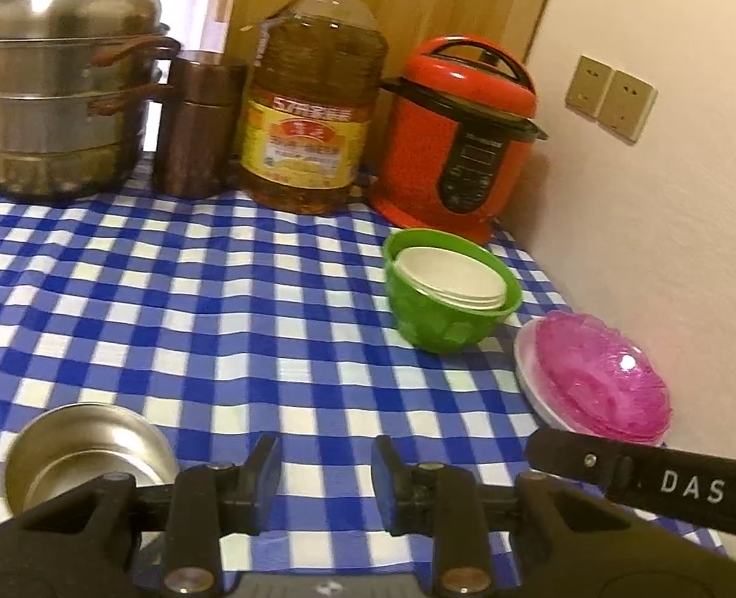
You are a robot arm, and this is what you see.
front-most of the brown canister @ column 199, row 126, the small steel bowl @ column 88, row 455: the small steel bowl
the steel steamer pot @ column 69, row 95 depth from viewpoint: 17.0 inches
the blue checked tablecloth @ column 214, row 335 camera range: 16.7 inches
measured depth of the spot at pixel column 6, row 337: 12.9 inches
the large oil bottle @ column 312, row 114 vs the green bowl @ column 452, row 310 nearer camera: the green bowl
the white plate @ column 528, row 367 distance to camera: 17.4 inches
